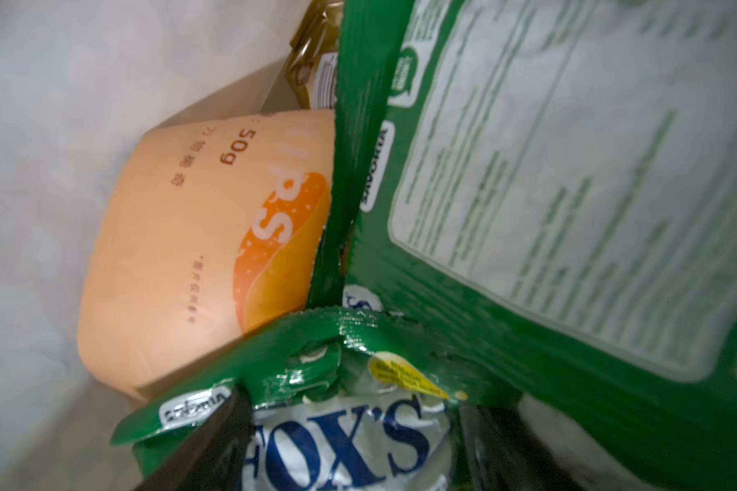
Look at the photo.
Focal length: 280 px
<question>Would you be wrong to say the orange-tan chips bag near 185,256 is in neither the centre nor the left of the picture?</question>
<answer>Yes.</answer>
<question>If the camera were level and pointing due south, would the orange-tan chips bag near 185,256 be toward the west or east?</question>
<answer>East.</answer>
